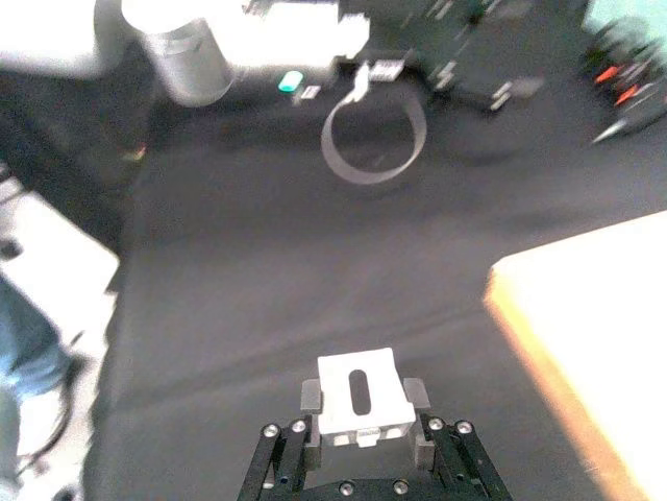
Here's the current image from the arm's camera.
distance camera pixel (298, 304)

304 millimeters

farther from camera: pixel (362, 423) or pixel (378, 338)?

pixel (378, 338)

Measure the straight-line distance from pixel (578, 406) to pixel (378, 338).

120 millimeters

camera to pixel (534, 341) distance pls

243 millimeters

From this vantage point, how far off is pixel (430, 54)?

297 millimeters

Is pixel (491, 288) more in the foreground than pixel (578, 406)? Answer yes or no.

no

